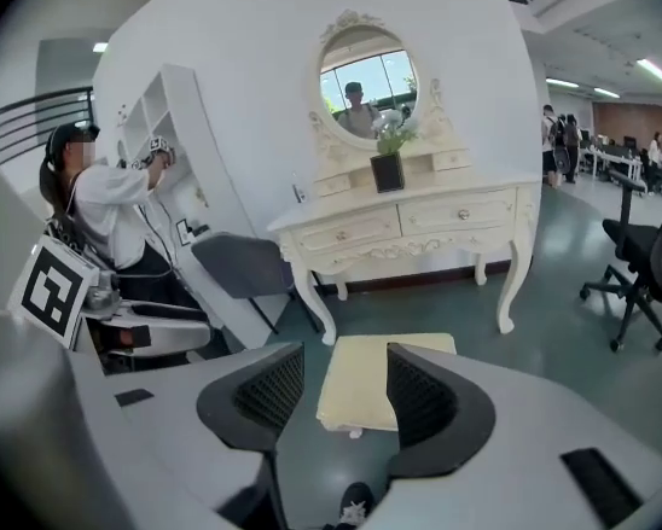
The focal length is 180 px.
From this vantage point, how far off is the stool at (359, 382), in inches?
17.2 inches.

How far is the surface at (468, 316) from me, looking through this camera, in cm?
85.4 centimetres.

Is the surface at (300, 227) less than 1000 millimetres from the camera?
Yes.

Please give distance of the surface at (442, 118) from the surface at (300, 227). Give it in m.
0.823 metres.

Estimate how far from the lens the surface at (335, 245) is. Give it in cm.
69.1 centimetres.

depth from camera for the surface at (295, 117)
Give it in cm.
80.7 centimetres.

